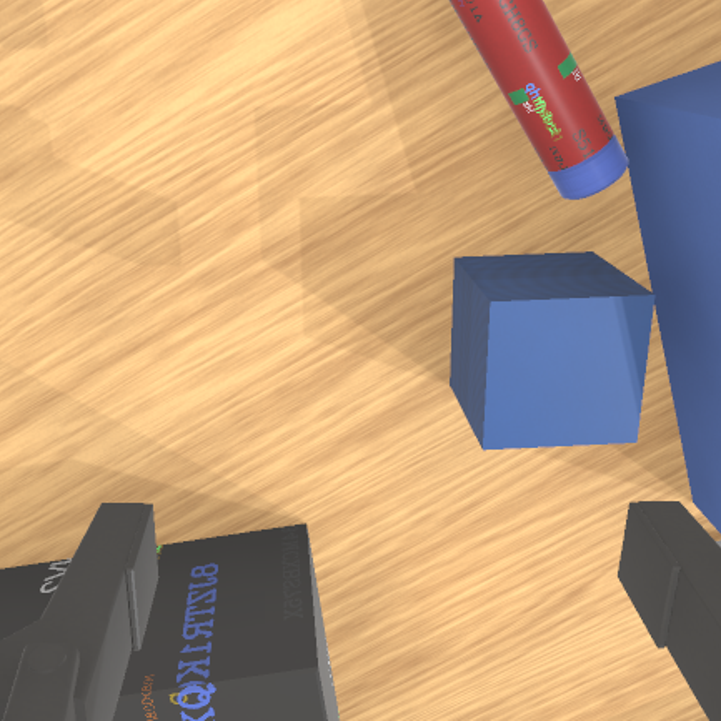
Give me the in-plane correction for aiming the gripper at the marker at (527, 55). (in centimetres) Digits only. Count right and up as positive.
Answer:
[3.3, 7.7]
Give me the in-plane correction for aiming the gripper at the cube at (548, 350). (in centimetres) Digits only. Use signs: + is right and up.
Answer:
[3.9, 1.6]
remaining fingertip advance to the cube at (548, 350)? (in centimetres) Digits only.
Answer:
4.6
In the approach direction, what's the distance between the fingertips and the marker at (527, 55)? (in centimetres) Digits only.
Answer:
6.6
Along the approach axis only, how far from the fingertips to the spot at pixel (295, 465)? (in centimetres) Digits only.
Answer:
7.9
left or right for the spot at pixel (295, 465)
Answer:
left
